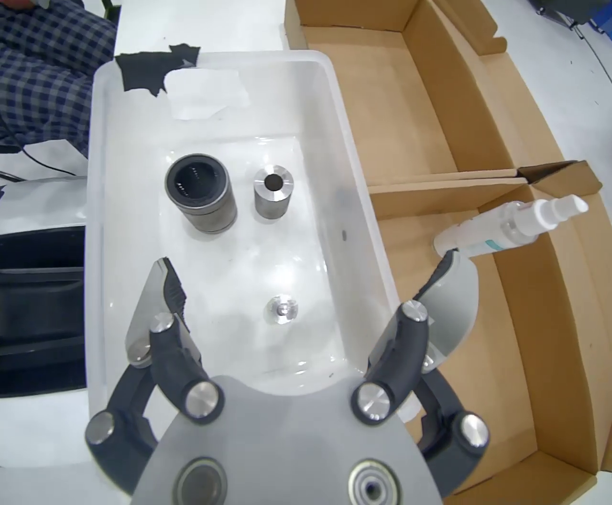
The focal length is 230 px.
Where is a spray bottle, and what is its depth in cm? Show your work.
Position in the image: (507, 228)
Edge pixels: (504, 203), (516, 247)
Size in pixels = √((516 − 504)² + (247 − 203)²) = 46 px
Actual size ≈ 4.0 cm
Depth = focal length × actual size ÷ size in pixels = 230 × 4.0 ÷ 46 = 20.0 cm
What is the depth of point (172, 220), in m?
0.25
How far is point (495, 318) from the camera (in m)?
0.27
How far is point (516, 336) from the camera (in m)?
0.26
